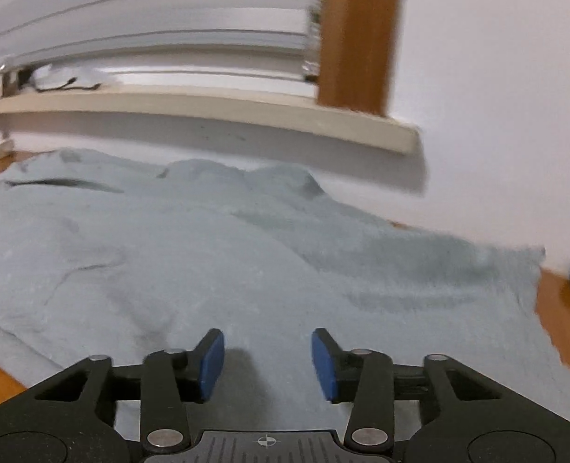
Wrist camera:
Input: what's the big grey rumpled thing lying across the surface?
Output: It's a piece of grey cloth, spread out with some folds and wrinkles.
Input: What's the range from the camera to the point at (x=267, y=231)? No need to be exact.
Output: 0.28 m
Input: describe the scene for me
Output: A large grey cloth is spread over an orange-brown surface next to a white wall. Behind it is a light wooden ledge with a brown vertical post at its right end. The black gripper is open at the bottom of the view, with nothing held between its fingers.
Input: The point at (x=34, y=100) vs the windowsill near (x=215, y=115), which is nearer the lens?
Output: The windowsill near (x=215, y=115)
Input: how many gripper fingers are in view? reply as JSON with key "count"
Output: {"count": 2}
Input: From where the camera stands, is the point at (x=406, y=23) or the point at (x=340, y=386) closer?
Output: The point at (x=340, y=386)
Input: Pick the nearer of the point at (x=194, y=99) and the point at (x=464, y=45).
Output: The point at (x=464, y=45)
